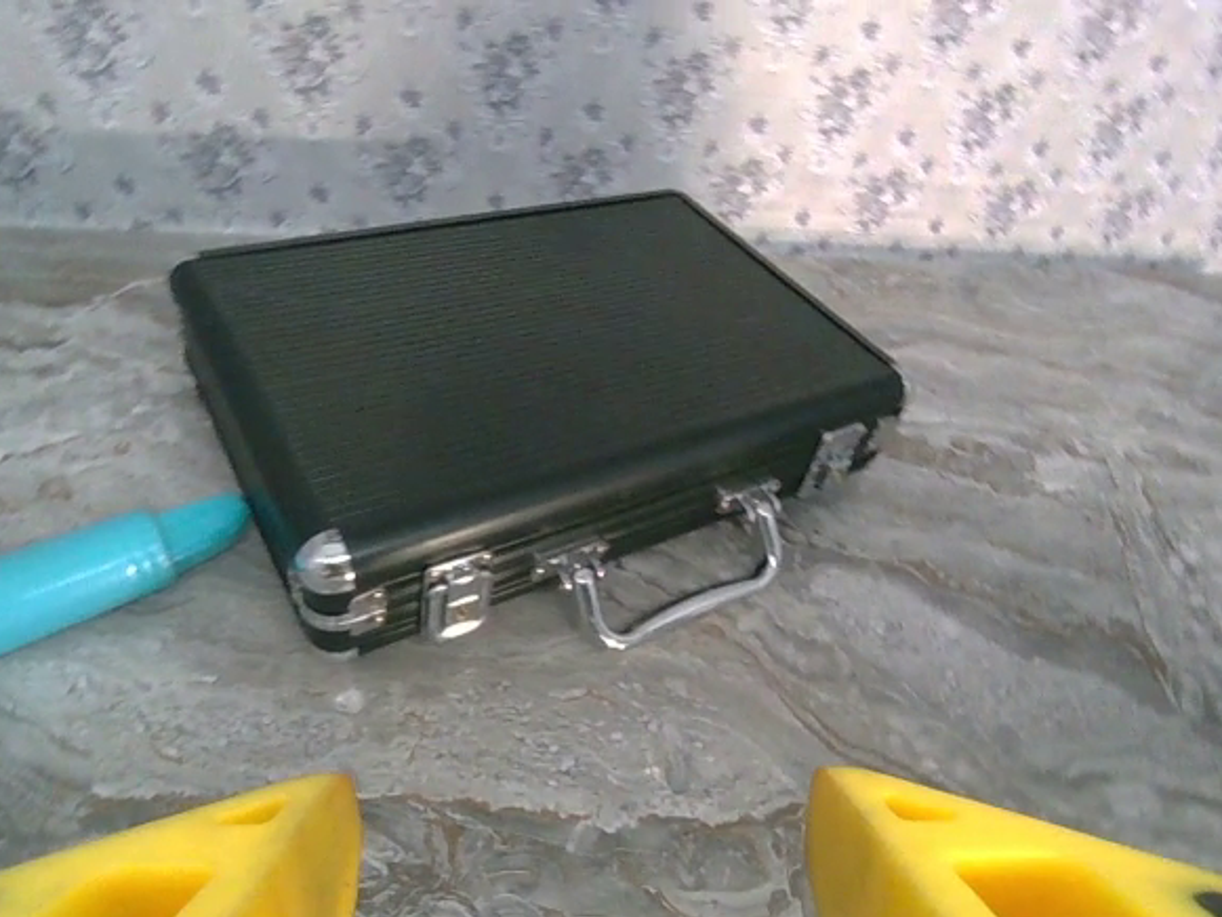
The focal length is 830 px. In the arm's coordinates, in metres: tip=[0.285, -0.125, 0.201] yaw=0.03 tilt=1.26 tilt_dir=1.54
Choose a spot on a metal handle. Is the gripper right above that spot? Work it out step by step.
Metal handle: pixel (579, 568)
Going straight down, the gripper lands: below the image
Error right in the image: about 0.026 m
Error up in the image: about 0.175 m
Image right, in the arm's axes = (cos(yaw), sin(yaw)) = (cos(0.03), sin(0.03)) = (1.000, 0.030)
Image up, in the arm's axes = (-sin(yaw), cos(yaw)) = (-0.030, 1.000)
Move = error right * image right + error up * image up = 0.026 * (1.000, 0.030) + 0.175 * (-0.030, 1.000) = (0.021, 0.176) m
Target = tip + move = (0.285, -0.125) + (0.021, 0.176) = (0.306, 0.051) m
Length of the move = sqrt(0.021^2 + 0.176^2) = 0.177 m
Lined up (within 0.02 m)? 0.177 >= 0.02, so no
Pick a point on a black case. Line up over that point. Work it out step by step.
Black case: pixel (476, 409)
Going straight down, the gripper lands: below the image
Error right in the image: about -0.021 m
Error up in the image: about 0.223 m
Image right, in the arm's axes = (cos(yaw), sin(yaw)) = (cos(0.03), sin(0.03)) = (1.000, 0.030)
Image up, in the arm's axes = (-sin(yaw), cos(yaw)) = (-0.030, 1.000)
Move = error right * image right + error up * image up = -0.021 * (1.000, 0.030) + 0.223 * (-0.030, 1.000) = (-0.028, 0.222) m
Target = tip + move = (0.285, -0.125) + (-0.028, 0.222) = (0.257, 0.097) m
Length of the move = sqrt((-0.028)^2 + 0.222^2) = 0.224 m
Lined up to begin with (within 0.02 m)? 0.224 >= 0.02, so no
